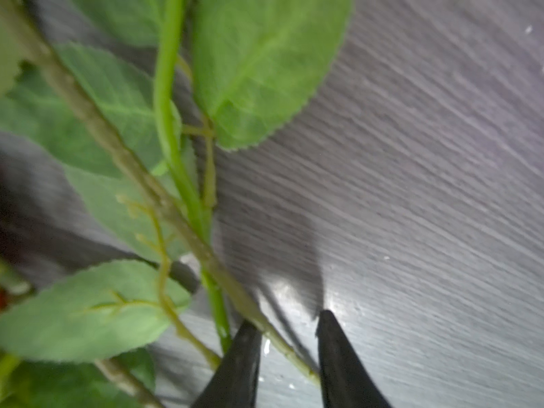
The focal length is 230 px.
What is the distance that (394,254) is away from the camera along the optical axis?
0.091 meters

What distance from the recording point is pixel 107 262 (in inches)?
3.12

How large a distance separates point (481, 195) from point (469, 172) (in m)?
0.012

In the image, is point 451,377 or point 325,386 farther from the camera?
point 451,377

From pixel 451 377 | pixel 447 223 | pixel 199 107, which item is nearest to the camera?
pixel 199 107

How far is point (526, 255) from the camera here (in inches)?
3.77

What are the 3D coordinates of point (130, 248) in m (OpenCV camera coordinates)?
(-0.047, 0.013, 0.079)

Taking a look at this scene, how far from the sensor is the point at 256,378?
90mm

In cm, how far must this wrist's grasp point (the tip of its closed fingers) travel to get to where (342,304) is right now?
2.5

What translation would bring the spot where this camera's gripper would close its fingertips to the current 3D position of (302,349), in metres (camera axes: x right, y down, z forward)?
(0.008, 0.014, 0.007)

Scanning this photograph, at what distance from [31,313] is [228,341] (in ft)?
0.200

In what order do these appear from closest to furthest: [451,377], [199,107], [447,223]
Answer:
[199,107]
[447,223]
[451,377]

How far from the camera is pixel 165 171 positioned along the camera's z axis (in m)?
0.068

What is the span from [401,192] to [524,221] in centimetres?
6.0

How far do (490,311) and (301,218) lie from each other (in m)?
0.106

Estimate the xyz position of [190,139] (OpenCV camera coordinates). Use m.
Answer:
(-0.025, -0.019, 0.072)

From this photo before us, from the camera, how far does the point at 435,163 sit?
0.080 metres

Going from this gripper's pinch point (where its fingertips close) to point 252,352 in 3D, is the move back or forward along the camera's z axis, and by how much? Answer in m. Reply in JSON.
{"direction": "back", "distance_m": 0.019}

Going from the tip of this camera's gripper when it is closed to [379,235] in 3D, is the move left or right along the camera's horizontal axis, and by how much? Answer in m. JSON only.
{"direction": "right", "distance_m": 0.036}

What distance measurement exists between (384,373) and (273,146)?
0.118m

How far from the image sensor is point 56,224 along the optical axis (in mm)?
78

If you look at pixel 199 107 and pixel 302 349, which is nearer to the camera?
pixel 199 107

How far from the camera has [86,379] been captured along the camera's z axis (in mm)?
88

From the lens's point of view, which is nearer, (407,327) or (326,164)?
(326,164)

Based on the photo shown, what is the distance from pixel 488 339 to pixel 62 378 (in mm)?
184

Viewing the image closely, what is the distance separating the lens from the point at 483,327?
10.8 cm

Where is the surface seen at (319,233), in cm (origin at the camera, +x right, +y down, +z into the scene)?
(1.8, 1.0, 8.6)
